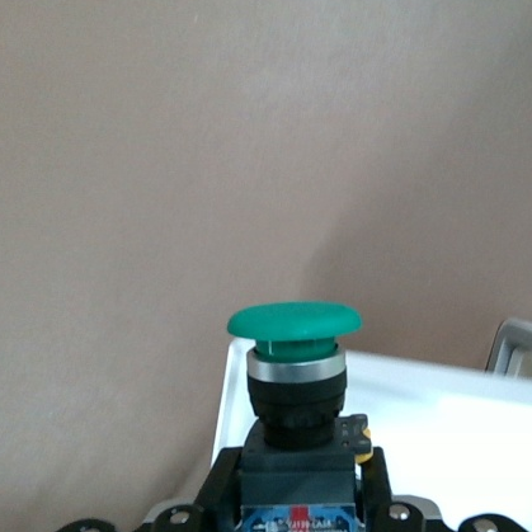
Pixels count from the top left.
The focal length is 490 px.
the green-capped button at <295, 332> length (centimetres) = 3.5
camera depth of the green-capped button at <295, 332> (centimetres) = 13.3
